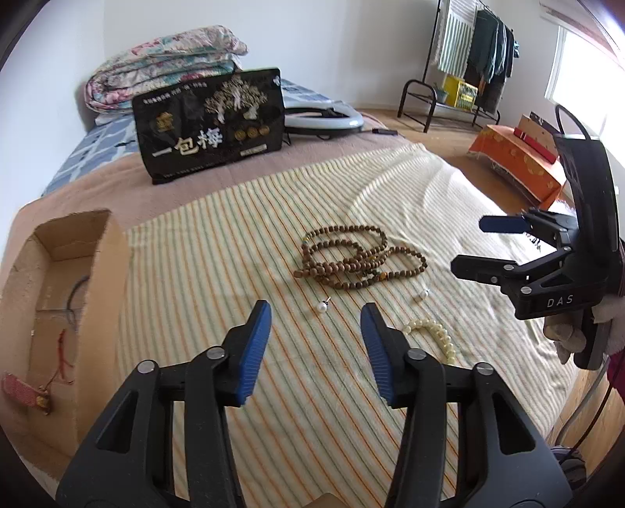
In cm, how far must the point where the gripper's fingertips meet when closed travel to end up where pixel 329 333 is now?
6.9

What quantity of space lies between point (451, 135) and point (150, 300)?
2.243 m

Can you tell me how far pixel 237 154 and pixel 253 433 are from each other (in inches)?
14.45

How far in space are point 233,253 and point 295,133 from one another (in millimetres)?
295

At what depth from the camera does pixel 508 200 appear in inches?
41.71

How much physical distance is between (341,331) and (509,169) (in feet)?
5.436

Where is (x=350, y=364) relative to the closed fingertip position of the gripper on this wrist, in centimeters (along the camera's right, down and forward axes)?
(2.9, 5.7, 4.1)

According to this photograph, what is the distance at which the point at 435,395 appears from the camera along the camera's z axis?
0.054m

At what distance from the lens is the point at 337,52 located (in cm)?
132.5

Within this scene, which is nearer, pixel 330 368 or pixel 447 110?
pixel 330 368

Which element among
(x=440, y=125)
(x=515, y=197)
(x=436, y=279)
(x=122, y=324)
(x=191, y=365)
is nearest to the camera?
(x=191, y=365)

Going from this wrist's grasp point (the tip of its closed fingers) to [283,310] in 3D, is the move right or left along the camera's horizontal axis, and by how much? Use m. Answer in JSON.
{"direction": "left", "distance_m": 0.025}

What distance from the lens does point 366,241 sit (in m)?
0.259

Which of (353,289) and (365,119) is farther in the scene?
(365,119)

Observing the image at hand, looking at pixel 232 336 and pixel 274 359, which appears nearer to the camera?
pixel 232 336

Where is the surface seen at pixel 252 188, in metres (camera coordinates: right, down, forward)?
(-0.080, -0.077, 0.305)

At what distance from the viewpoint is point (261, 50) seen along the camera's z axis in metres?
1.122

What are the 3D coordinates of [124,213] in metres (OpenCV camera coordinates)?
(-0.269, -0.047, 0.263)

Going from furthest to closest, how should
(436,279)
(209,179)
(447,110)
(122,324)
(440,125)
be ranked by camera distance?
(447,110)
(440,125)
(209,179)
(436,279)
(122,324)

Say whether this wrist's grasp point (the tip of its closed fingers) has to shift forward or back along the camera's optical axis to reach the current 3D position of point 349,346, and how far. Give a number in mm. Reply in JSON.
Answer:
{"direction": "forward", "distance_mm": 51}

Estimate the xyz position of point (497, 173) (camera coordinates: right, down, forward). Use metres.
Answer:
(1.278, -0.505, 1.259)

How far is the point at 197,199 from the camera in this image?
290 millimetres

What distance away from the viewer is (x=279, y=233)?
25.7 centimetres

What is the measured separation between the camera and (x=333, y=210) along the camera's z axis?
0.288 m

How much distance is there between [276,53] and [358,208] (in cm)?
151.6

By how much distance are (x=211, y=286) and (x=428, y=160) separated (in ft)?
1.465

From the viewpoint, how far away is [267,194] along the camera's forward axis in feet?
0.985
